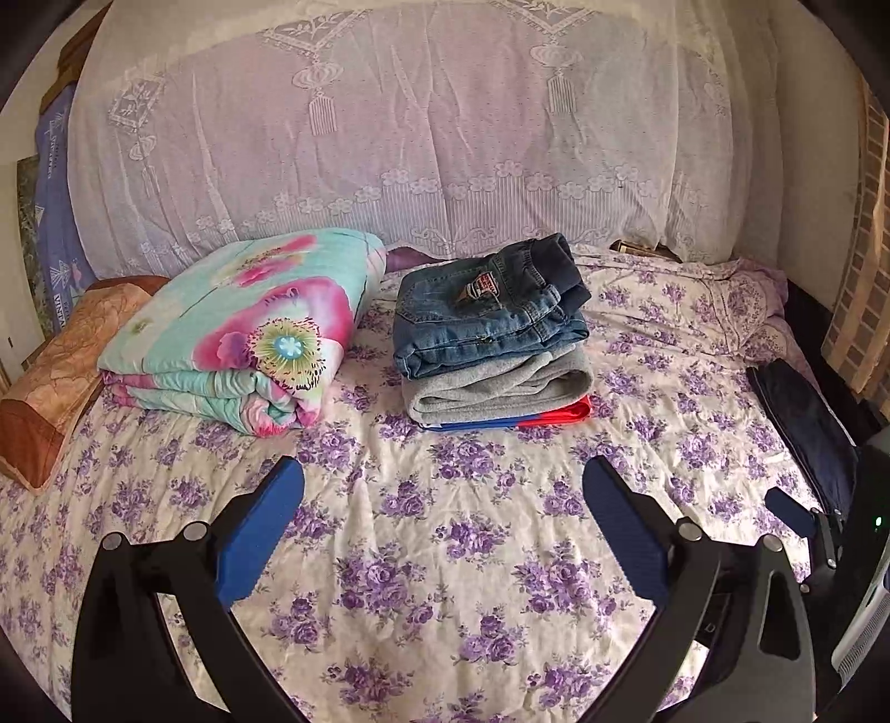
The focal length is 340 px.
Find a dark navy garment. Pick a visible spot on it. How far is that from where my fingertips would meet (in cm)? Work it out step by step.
Where the fingertips would meet: pixel (441, 454), depth ≈ 13.1 cm
Dark navy garment: pixel (514, 302), depth ≈ 36.1 cm
Ahead = object depth − fingertip depth = 36.1 − 13.1 = 23.0 cm
Right of the fingertips ≈ 7.9 cm
Down from the fingertips ≈ -10.3 cm
Total distance = √(ahead² + right² + down²) = √(23.0² + 7.9² + (-10.3)²) = 26.4 cm
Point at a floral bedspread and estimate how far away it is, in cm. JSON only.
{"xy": [443, 578], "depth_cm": 25.3}
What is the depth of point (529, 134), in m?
0.505
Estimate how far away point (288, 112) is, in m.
0.464
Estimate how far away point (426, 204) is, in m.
0.616
